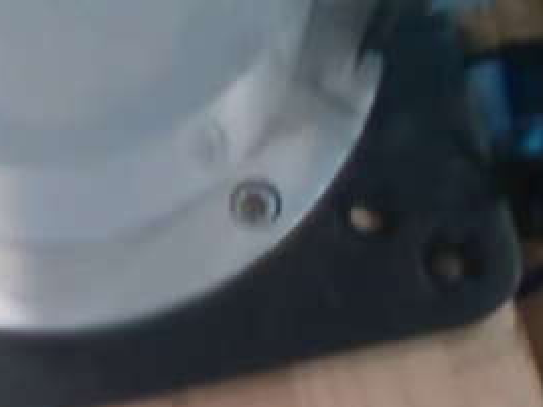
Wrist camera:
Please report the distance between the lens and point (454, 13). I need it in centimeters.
20

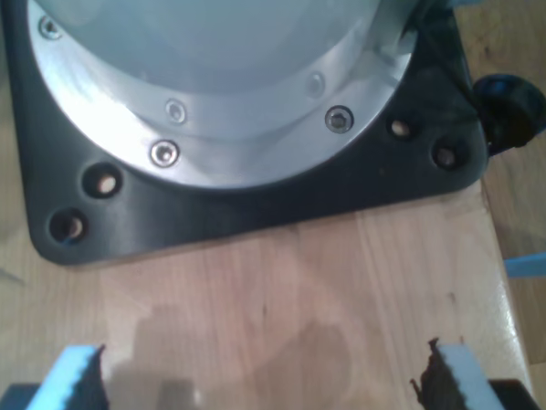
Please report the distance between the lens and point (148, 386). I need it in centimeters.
17

